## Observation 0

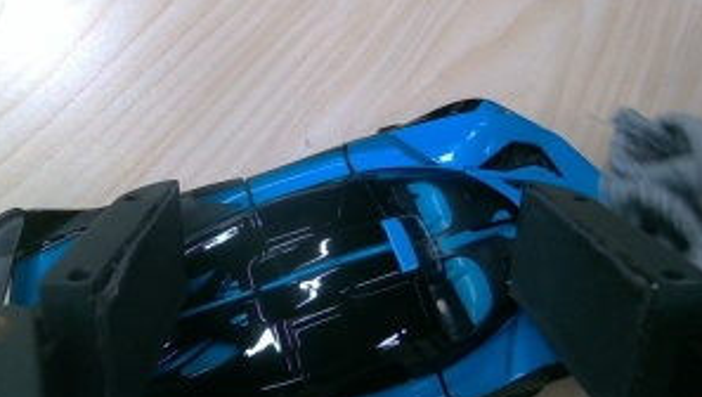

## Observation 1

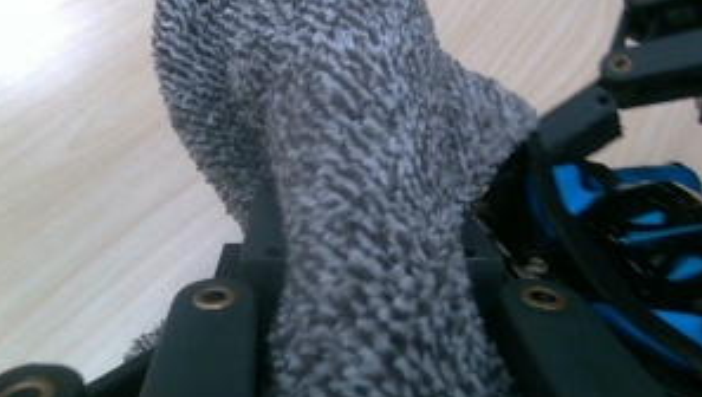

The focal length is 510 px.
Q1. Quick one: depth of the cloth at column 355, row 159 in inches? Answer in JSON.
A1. {"estimate_in": 3.0}

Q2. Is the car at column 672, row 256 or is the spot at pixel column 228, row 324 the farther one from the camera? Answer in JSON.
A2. {"estimate": "car at column 672, row 256"}

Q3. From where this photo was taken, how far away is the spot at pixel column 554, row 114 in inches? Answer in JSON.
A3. {"estimate_in": 5.9}

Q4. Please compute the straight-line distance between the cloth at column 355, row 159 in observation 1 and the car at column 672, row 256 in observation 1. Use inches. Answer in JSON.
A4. {"estimate_in": 3.8}

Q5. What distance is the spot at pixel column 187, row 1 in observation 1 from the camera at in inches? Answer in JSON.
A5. {"estimate_in": 4.1}

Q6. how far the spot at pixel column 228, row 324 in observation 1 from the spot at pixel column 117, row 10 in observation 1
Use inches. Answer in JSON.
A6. {"estimate_in": 10.3}

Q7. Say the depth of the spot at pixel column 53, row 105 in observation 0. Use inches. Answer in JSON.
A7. {"estimate_in": 6.0}

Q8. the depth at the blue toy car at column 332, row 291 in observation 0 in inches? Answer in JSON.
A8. {"estimate_in": 3.5}

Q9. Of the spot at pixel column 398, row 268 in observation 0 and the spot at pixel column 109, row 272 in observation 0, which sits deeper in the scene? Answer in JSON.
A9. {"estimate": "spot at pixel column 398, row 268 in observation 0"}

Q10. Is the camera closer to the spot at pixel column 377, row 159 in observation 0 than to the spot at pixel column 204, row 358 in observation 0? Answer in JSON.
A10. {"estimate": false}

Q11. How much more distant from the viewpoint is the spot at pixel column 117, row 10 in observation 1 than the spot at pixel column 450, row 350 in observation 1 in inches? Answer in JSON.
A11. {"estimate_in": 8.1}

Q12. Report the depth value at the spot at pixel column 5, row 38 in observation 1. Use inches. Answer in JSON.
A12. {"estimate_in": 9.6}

